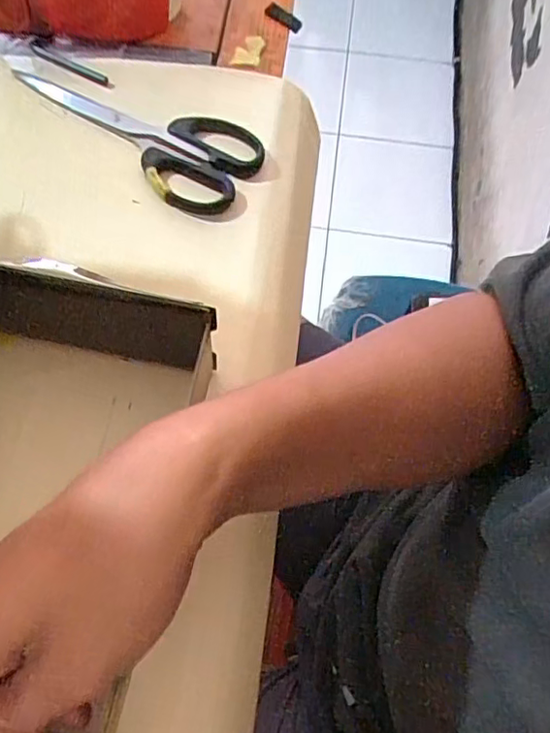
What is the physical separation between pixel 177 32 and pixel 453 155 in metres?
1.38

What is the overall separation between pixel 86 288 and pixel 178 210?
0.414 feet

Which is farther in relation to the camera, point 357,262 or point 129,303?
point 357,262

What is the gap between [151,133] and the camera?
418mm

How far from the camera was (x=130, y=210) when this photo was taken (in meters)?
0.40

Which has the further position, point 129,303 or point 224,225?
point 224,225

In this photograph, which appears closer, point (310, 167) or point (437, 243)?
point (310, 167)

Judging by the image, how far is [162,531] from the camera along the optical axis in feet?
0.62

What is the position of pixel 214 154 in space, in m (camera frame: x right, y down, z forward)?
(-0.042, -0.140, 0.411)

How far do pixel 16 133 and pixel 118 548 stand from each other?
34.4 centimetres

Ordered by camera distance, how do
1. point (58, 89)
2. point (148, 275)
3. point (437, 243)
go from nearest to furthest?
point (148, 275), point (58, 89), point (437, 243)

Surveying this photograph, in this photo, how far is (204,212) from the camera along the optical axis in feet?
1.29

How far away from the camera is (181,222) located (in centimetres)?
39.2

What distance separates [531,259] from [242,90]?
23.8 cm

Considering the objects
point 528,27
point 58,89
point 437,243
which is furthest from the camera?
point 437,243

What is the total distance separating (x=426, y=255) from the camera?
5.002 ft

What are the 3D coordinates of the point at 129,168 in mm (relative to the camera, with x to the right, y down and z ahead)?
(-100, -131, 406)

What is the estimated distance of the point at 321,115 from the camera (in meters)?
2.20

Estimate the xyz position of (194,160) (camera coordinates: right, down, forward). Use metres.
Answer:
(-0.056, -0.136, 0.411)

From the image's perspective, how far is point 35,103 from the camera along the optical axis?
1.425 ft

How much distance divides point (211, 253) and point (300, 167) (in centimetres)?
11.5

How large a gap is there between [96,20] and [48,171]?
0.14 meters

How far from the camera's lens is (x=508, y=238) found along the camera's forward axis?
1152 millimetres
